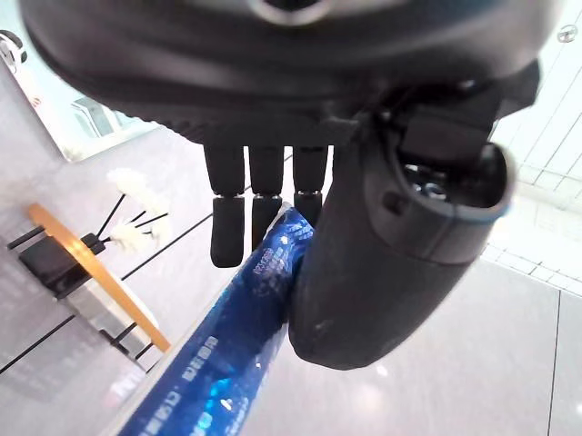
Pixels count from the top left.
Depth reading at pixel <247, 367>? Use inches. No need to be exact. Say it as you would aloud.
three inches
How much distance separates the camera from pixel <293, 337>? Use inches. No need to be exact. Say it as you would aloud.
three inches
need distance pixel <295, 256> to pixel <442, 64>
Use inches. No need to be exact. Say it as you would aloud.
three inches
Tell me if pixel <295, 256> is nearer to the camera than 3.3 inches. Yes or no?
no
Pixel <315, 262> is how far from the camera? Use inches. No need to be exact. Say it as you would aloud.
three inches
Of pixel <442, 64> and pixel <199, 421>, which lies nearer to the camera?
pixel <442, 64>
